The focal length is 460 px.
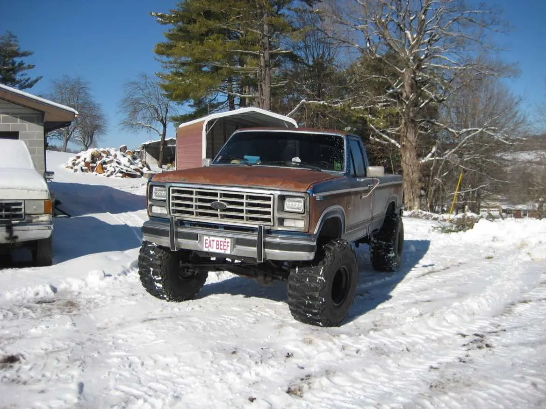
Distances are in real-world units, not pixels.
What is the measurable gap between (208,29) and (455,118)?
59.6 feet

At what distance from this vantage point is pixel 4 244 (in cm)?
630

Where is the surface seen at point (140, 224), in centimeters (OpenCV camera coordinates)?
(-335, 51, 1151)

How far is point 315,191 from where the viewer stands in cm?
431

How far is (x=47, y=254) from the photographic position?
6734 millimetres

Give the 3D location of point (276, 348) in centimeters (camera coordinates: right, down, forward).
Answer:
(3, 128, 405)

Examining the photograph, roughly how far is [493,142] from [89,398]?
98.3 ft

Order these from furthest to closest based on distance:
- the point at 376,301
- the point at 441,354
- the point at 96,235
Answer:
the point at 96,235, the point at 376,301, the point at 441,354

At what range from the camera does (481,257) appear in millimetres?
8695

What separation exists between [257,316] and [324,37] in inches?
905

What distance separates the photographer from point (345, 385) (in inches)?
134

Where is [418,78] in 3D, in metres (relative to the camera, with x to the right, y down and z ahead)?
(7.16, -6.19, 22.41)

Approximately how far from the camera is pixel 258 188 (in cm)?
433

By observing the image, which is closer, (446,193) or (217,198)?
(217,198)

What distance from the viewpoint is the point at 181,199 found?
473 cm

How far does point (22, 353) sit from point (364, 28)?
21.7 meters

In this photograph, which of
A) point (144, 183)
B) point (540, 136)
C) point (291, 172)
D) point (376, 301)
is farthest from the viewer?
point (540, 136)

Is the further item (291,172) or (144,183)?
(144,183)

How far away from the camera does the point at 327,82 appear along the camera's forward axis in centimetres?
2730

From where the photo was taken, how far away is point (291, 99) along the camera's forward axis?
87.8 feet

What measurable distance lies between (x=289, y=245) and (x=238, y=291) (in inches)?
80.3

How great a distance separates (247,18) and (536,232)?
15323 millimetres
